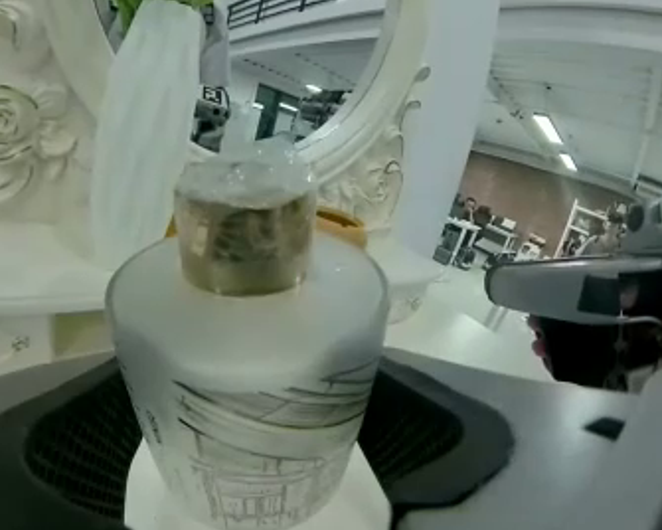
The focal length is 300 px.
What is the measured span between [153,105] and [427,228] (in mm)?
702

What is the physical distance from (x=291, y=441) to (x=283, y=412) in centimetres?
1.5

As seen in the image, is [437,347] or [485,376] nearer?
[485,376]

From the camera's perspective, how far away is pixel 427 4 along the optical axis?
1.273ft

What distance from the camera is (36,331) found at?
151mm

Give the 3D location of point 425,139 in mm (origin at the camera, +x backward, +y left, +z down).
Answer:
(-569, -197, -239)

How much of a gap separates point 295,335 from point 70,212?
28.5 centimetres

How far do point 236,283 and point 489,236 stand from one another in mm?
7204

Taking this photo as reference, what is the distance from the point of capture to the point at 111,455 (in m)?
0.073

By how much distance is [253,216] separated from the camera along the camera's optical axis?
0.060 m

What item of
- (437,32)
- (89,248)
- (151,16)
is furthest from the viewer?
(437,32)

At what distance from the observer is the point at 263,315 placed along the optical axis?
0.225 feet

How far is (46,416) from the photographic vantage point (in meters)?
0.047

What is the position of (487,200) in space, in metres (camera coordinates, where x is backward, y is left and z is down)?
(-6.065, -3.260, -1.203)

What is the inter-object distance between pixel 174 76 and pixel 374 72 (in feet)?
1.197

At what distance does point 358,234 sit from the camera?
0.368m

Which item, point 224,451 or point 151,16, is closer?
point 224,451

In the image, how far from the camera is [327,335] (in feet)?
0.231

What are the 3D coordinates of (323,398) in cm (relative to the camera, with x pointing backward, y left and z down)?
(-7.3, 0.1, 3.2)

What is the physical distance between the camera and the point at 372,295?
0.084m

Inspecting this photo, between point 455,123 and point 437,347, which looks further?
point 455,123

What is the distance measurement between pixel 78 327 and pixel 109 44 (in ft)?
0.879

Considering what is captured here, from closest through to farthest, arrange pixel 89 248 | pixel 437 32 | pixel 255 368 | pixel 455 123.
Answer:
pixel 255 368, pixel 89 248, pixel 437 32, pixel 455 123
